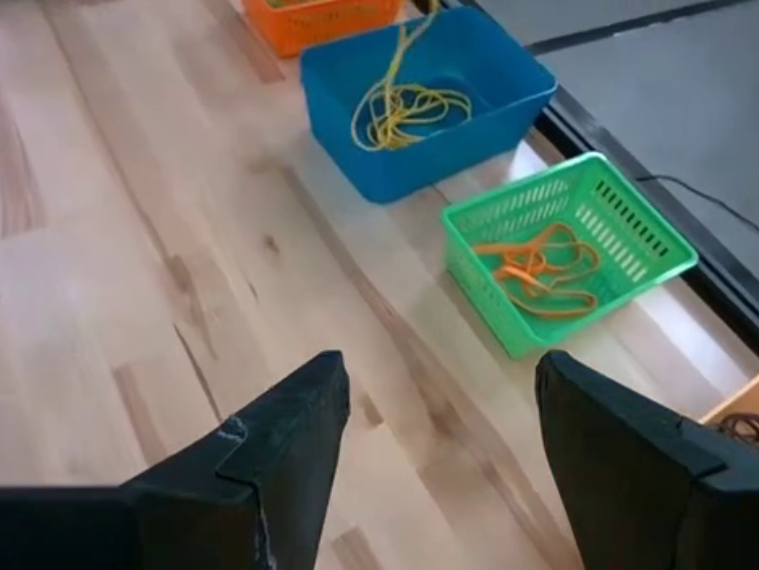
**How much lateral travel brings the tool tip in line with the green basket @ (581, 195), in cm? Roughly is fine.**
13 cm right.

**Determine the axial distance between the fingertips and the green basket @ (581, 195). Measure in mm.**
325 mm.

